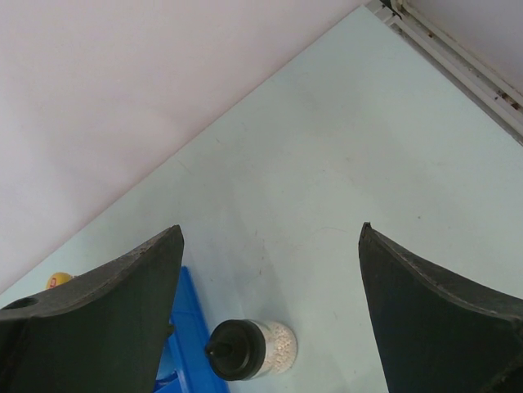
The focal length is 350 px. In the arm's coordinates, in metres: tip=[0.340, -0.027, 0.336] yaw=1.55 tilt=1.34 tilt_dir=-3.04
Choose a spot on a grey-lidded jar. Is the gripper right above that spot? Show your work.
Grey-lidded jar: at (252, 345)
Going straight down, the gripper lands at: (402, 309)
Gap right in the picture: about -0.139 m
Gap up in the picture: about -0.039 m
Picture right, in the arm's axes = (cos(yaw), sin(yaw)) = (cos(1.55), sin(1.55)) = (0.021, 1.000)
Picture up, in the arm's axes = (-sin(yaw), cos(yaw)) = (-1.000, 0.021)
Move = gap right * picture right + gap up * picture up = -0.139 * (0.021, 1.000) + (-0.039) * (-1.000, 0.021) = (0.036, -0.140) m
Target = tip + move = (0.340, -0.027) + (0.036, -0.140) = (0.376, -0.167) m
Distance to move = sqrt(0.036^2 + (-0.140)^2) = 0.145 m
Lined up (within 0.02 m)? 0.145 >= 0.02, so no
